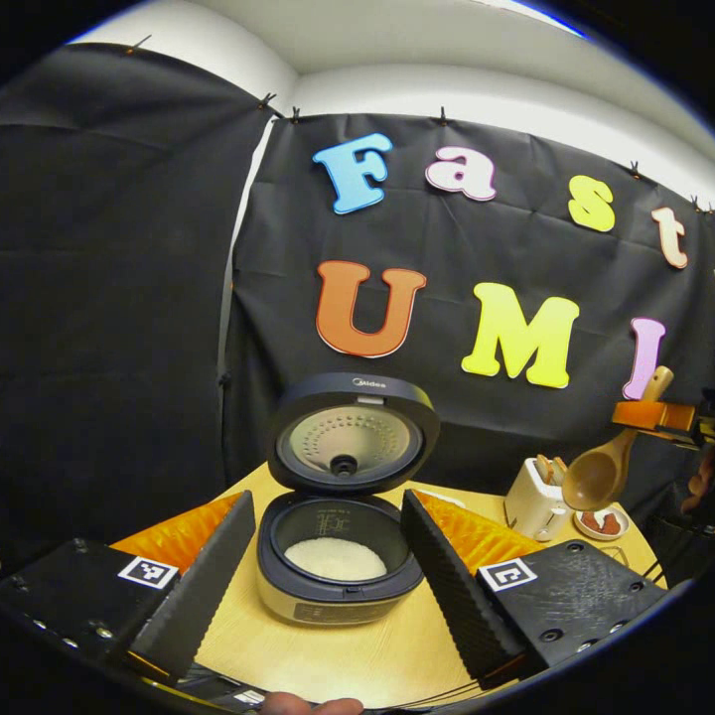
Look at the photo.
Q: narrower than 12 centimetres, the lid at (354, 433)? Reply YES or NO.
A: NO.
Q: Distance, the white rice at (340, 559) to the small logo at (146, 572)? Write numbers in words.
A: Forty-seven centimetres.
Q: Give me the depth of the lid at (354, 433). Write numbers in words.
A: Forty centimetres.
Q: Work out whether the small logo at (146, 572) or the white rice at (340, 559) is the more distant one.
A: The white rice.
